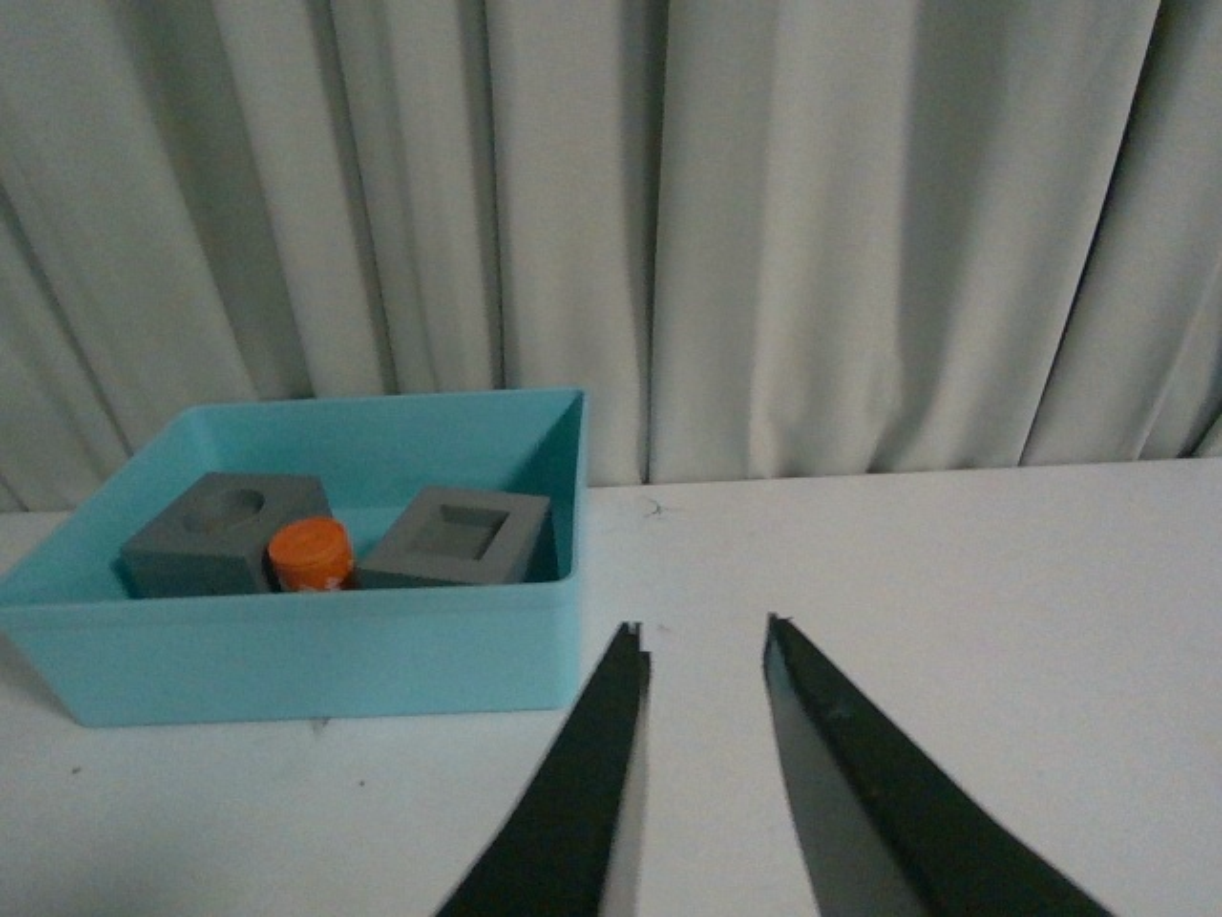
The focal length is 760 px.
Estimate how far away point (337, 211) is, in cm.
52.1
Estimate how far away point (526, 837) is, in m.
0.064
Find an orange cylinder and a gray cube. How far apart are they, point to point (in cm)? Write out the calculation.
Orange cylinder: pixel (312, 549), depth ≈ 45.9 cm
Gray cube: pixel (455, 535), depth ≈ 48.1 cm
Offset across the image ≈ 8.3 cm
Depth offset = 48.1 - 45.9 = 2.2 cm
Distance = sqrt(offset across the image^2 + depth offset^2) = sqrt(8.3^2 + 2.2^2) = 8.6 cm
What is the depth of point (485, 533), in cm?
48.1
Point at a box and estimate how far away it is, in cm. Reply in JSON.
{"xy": [125, 660], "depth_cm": 41.5}
